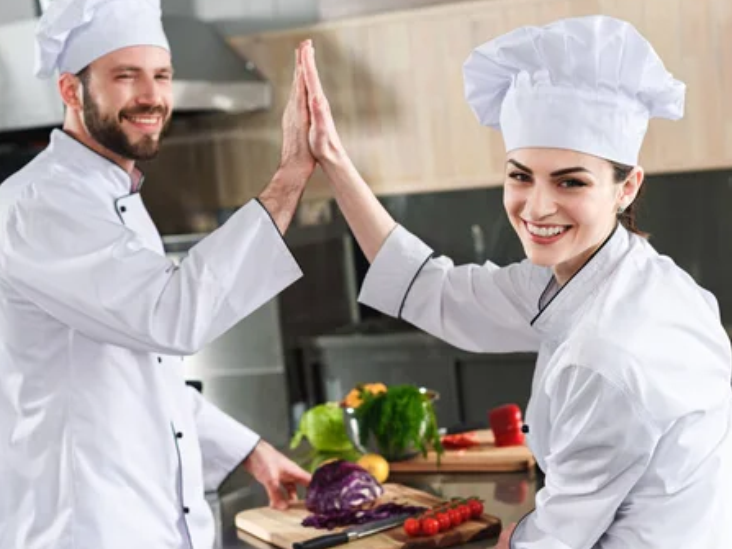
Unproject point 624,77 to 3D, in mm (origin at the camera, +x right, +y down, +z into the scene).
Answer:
(329, -250, 1615)

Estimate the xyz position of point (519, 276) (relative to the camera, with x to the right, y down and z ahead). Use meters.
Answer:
(0.24, 0.00, 2.02)

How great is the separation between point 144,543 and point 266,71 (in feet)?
10.5

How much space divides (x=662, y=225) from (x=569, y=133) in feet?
10.5

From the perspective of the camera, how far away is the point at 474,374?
175 inches

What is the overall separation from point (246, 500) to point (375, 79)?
2.71 meters

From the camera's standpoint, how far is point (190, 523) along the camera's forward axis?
204cm

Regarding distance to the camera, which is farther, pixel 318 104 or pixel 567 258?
pixel 318 104

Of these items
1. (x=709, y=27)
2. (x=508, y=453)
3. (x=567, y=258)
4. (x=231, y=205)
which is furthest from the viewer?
(x=231, y=205)

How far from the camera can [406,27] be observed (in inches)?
185

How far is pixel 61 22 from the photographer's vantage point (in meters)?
2.09

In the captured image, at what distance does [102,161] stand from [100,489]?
535 mm

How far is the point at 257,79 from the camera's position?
4.94m

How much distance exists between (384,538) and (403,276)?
1.38ft

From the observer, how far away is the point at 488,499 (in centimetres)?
219

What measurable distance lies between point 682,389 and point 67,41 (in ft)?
3.91

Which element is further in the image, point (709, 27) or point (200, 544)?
point (709, 27)

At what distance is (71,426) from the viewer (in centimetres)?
199

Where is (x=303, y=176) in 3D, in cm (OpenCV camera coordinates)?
(-10, -15, 199)

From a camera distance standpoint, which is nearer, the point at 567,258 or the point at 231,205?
the point at 567,258

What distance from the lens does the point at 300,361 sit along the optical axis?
15.3 feet

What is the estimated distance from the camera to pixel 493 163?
4605 millimetres

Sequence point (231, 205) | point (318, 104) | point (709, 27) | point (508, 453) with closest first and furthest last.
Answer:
point (318, 104)
point (508, 453)
point (709, 27)
point (231, 205)
